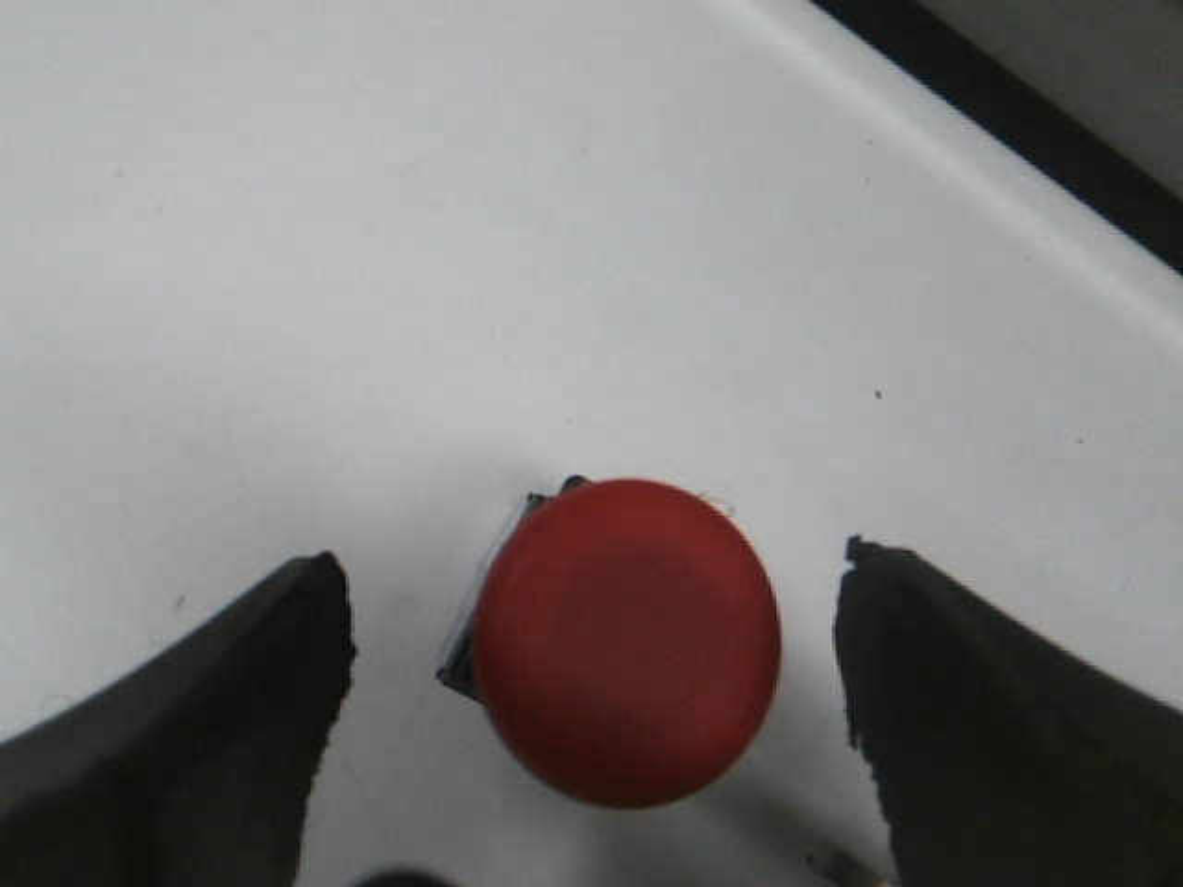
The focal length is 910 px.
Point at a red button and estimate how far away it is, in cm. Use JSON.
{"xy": [625, 636], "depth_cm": 11.0}
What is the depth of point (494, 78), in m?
0.20
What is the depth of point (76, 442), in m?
0.17
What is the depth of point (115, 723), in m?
0.07
